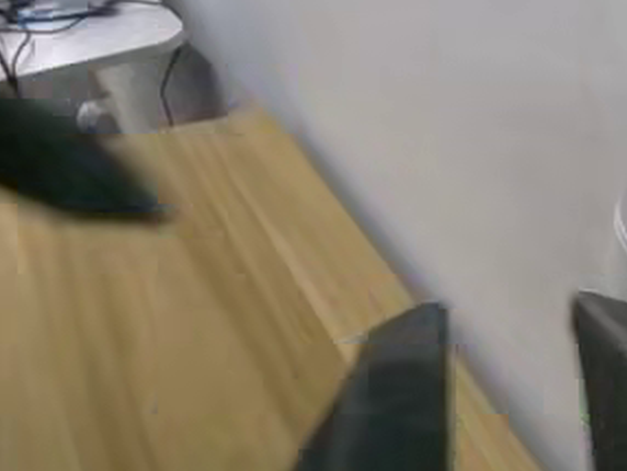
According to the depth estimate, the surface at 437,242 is 0.51m from the camera.
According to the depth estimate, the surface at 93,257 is 0.53m from the camera.
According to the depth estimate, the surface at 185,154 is 0.62m from the camera.
